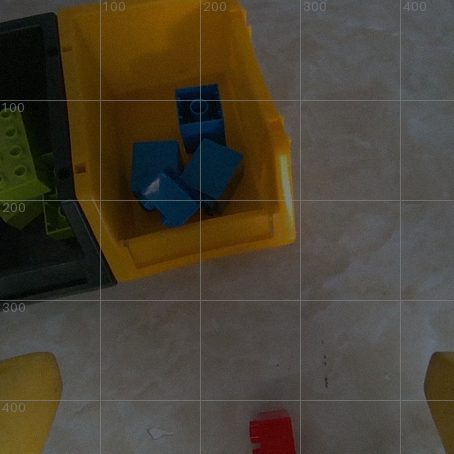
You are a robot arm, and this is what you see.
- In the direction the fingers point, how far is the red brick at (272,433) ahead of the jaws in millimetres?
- 70 mm
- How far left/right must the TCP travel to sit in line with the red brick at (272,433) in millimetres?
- right by 17 mm
